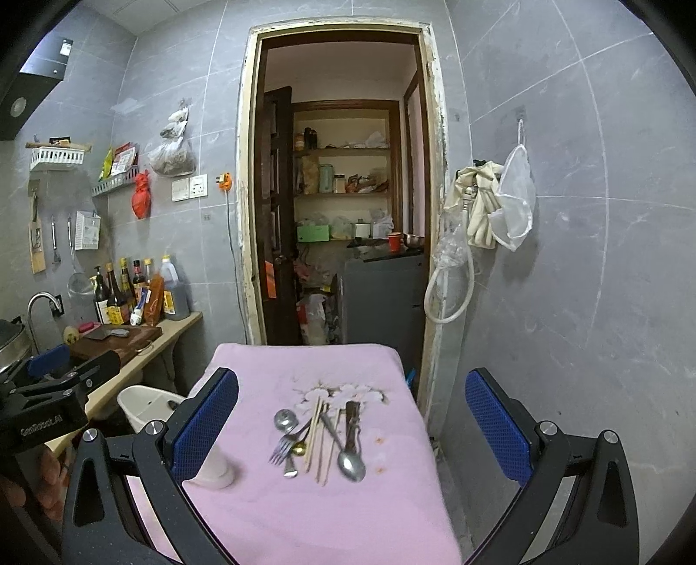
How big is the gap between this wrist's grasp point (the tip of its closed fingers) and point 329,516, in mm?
286

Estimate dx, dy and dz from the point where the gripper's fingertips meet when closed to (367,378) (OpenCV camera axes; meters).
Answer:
(0.039, 0.158, 0.459)

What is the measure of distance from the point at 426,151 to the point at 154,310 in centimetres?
122.0

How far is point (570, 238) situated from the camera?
0.40 meters

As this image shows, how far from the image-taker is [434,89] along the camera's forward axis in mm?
753

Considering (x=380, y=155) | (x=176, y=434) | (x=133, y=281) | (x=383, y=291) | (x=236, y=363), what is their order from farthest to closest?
(x=380, y=155), (x=383, y=291), (x=133, y=281), (x=236, y=363), (x=176, y=434)

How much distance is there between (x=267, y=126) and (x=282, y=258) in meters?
0.93

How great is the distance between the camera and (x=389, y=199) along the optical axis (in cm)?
211.9

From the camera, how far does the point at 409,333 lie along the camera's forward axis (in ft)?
4.68

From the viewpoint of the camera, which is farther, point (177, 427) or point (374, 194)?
point (374, 194)

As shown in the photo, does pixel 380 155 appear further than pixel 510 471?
Yes

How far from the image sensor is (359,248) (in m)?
2.00

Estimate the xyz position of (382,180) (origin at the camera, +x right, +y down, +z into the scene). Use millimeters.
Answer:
(274, -948, 2091)

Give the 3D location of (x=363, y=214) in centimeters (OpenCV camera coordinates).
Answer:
(11.1, -67.0, 219.3)

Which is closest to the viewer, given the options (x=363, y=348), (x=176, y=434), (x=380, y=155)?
(x=176, y=434)

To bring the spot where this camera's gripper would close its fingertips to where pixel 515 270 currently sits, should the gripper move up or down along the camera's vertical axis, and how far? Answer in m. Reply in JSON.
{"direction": "up", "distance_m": 0.100}

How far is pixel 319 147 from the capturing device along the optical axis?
6.531 feet

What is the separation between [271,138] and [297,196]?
61.1 cm

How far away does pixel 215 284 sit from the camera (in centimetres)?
95.2

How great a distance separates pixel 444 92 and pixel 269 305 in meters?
1.13

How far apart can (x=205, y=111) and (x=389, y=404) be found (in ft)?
3.81

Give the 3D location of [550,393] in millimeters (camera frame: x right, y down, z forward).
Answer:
(457, 229, 453)

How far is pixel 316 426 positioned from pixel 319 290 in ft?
5.50

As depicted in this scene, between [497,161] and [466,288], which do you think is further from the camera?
[466,288]

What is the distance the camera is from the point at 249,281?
37.89 inches

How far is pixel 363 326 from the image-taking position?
4.573 feet

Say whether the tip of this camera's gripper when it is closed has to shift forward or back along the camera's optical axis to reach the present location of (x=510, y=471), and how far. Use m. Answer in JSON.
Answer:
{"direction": "back", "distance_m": 0.067}
